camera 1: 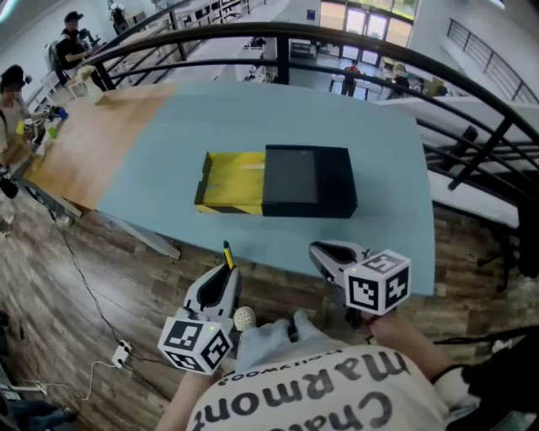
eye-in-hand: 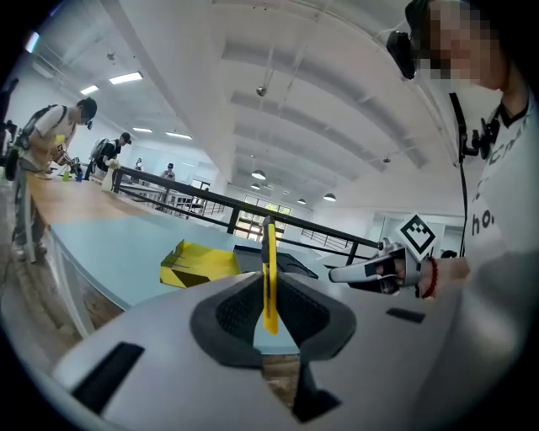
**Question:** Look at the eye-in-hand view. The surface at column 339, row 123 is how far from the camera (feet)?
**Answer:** 9.7 ft

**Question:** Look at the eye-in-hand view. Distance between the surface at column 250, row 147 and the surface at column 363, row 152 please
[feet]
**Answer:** 15.4 ft

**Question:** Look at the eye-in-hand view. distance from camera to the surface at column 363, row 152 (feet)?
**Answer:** 12.0 ft

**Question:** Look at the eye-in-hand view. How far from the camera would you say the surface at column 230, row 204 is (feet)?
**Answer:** 3.8 ft

